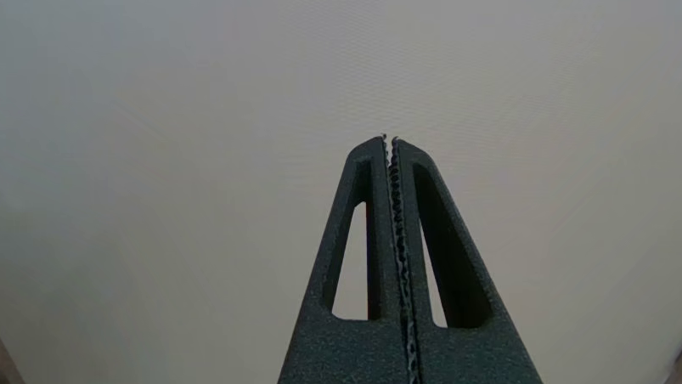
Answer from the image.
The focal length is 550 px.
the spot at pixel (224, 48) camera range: 18.5 inches
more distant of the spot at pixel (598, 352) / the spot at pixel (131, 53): the spot at pixel (598, 352)
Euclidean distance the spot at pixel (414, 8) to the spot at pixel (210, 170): 10.1 inches
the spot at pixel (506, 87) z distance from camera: 18.6 inches
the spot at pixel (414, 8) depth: 17.2 inches
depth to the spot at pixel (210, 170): 21.7 inches
